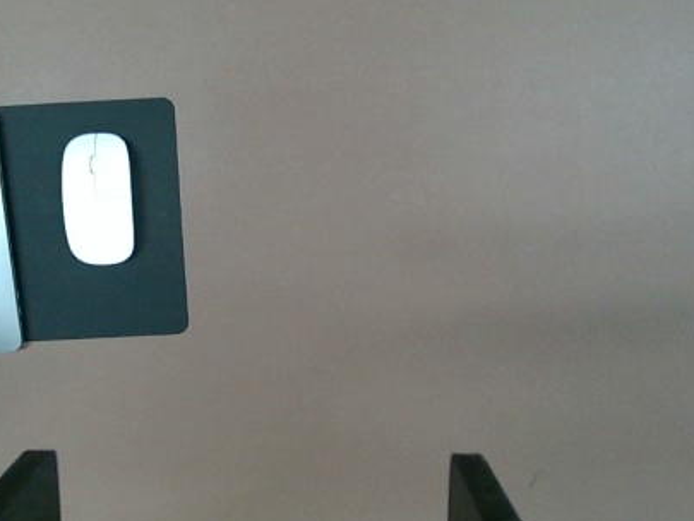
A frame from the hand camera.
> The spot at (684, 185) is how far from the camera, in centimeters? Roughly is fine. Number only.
61
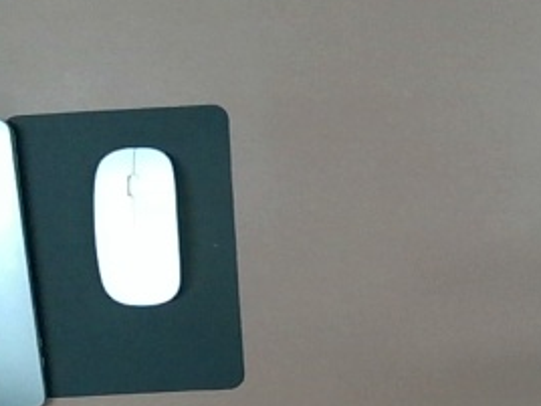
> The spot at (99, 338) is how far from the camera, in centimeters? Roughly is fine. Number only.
59
